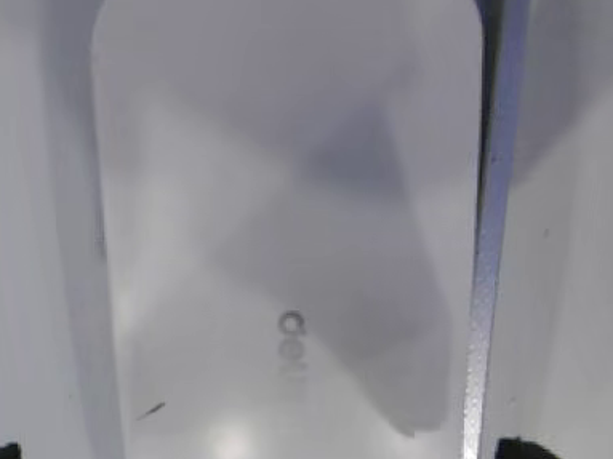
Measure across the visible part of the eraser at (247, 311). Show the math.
Physical span ≈ 6.4 cm
Opposite edges: (111, 311), (469, 311)
Apparent span = 469 − 111 = 358 px
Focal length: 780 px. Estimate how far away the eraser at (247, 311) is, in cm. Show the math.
Depth = focal length × physical span / apparent span = 780 × 6.4 / 358 = 13.9 cm
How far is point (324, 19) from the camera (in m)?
0.13
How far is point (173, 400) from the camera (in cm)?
14.5
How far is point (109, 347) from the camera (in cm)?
18.5
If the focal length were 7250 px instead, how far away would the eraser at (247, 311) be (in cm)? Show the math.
Depth = focal length × physical span / apparent span = 7250 × 6.4 / 358 = 129.6 cm
